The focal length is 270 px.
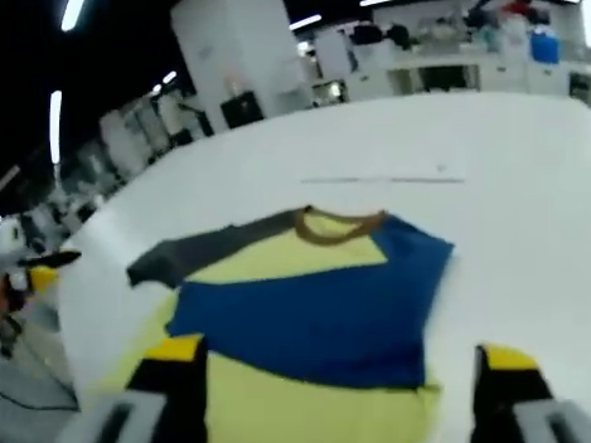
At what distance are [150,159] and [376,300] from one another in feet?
20.827

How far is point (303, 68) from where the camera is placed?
90.51 inches

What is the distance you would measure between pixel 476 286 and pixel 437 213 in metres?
0.124

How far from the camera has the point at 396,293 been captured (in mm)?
221

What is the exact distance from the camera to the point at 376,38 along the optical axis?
336.8 cm

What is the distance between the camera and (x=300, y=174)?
545 millimetres

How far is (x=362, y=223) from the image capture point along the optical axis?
333mm

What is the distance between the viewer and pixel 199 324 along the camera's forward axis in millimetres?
289

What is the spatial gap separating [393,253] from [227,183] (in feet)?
1.678

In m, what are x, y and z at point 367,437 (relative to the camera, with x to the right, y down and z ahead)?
(0.044, 0.155, 0.136)

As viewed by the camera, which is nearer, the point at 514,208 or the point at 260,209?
the point at 514,208

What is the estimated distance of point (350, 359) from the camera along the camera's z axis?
0.190 m

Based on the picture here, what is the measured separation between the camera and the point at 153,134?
209.77 inches

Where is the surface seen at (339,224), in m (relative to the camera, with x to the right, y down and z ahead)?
(0.059, 0.004, 0.349)

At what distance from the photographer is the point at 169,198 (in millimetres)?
788

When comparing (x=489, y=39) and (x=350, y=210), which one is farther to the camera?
(x=489, y=39)

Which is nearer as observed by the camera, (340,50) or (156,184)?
(156,184)

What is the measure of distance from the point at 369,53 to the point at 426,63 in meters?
0.516

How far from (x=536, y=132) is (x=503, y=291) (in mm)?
443

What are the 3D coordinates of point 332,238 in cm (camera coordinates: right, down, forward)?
(4.6, 2.2, 33.2)

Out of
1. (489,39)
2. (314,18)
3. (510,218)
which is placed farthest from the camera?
(314,18)

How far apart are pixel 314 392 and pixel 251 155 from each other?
730mm

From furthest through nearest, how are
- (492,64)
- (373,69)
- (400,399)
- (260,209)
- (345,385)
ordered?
(373,69)
(492,64)
(260,209)
(345,385)
(400,399)
